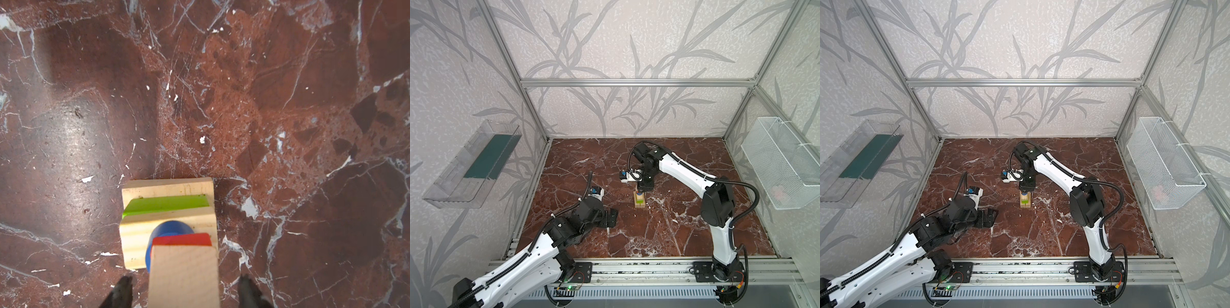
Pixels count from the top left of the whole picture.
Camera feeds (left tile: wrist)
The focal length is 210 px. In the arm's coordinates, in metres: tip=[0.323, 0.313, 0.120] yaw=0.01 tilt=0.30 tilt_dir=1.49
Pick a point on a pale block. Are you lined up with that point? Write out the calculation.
Pale block: at (184, 287)
Spot straight below the gripper: (179, 285)
Offset right in the picture ≈ 0.001 m
Offset up in the picture ≈ 0.004 m
Picture right, in the arm's axes = (cos(yaw), sin(yaw)) = (cos(0.01), sin(0.01)) = (1.000, 0.010)
Picture up, in the arm's axes = (-sin(yaw), cos(yaw)) = (-0.010, 1.000)
Move = offset right × picture right + offset up × picture up = 0.001 × (1.000, 0.010) + 0.004 × (-0.010, 1.000) = (0.001, 0.004) m
Goal = tip + move = (0.323, 0.313) + (0.001, 0.004) = (0.324, 0.317) m
Length of the move = √(0.001² + 0.004²) = 0.004 m
Lined up (within 0.02 m)? 0.004 < 0.02, so yes
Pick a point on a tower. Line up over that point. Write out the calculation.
Tower: at (138, 246)
Spot straight below the gripper: (179, 285)
Offset right in the picture ≈ -0.025 m
Offset up in the picture ≈ -0.002 m
Picture right, in the arm's axes = (cos(yaw), sin(yaw)) = (cos(0.01), sin(0.01)) = (1.000, 0.010)
Picture up, in the arm's axes = (-sin(yaw), cos(yaw)) = (-0.010, 1.000)
Move = offset right × picture right + offset up × picture up = -0.025 × (1.000, 0.010) + (-0.002) × (-0.010, 1.000) = (-0.025, -0.002) m
Goal = tip + move = (0.323, 0.313) + (-0.025, -0.002) = (0.298, 0.311) m
Length of the move = √((-0.025)² + (-0.002)²) = 0.025 m
Lined up before the move (within 0.02 m)? 0.025 ≥ 0.02, so no
